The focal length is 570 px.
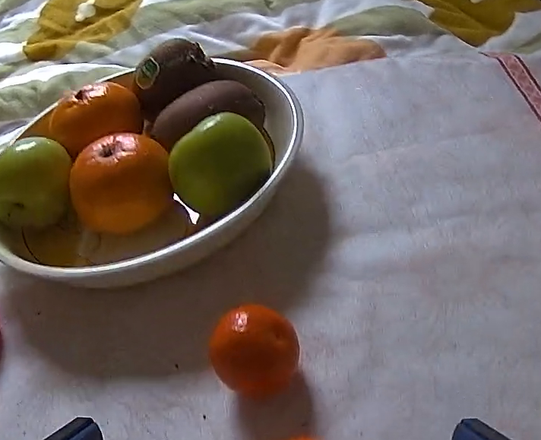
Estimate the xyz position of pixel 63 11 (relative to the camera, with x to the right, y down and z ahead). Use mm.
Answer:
(-393, -411, 990)

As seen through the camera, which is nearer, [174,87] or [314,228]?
[314,228]

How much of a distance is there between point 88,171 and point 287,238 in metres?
0.110

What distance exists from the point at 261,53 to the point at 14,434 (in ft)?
2.235

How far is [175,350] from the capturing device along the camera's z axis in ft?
0.834

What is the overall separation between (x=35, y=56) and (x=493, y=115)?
855 millimetres

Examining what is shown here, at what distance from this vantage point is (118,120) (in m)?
0.330

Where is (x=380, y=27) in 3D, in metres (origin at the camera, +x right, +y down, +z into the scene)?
(0.155, -0.278, 0.772)

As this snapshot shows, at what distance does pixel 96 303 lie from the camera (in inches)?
11.11

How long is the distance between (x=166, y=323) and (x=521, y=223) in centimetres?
18.9

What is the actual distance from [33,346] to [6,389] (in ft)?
0.088

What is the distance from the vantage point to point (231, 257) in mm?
291

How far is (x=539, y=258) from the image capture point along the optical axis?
260 mm

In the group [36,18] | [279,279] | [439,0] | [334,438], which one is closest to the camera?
[334,438]

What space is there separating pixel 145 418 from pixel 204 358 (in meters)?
0.038

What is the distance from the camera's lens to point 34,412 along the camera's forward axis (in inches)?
9.41

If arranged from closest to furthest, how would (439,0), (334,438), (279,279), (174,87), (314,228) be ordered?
1. (334,438)
2. (279,279)
3. (314,228)
4. (174,87)
5. (439,0)

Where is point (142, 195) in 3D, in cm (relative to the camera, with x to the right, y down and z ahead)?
(-6.5, -1.3, 28.5)

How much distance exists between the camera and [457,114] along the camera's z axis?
353 mm

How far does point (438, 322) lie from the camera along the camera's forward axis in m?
0.243

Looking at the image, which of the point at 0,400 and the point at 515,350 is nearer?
the point at 515,350

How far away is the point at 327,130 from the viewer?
1.175 ft
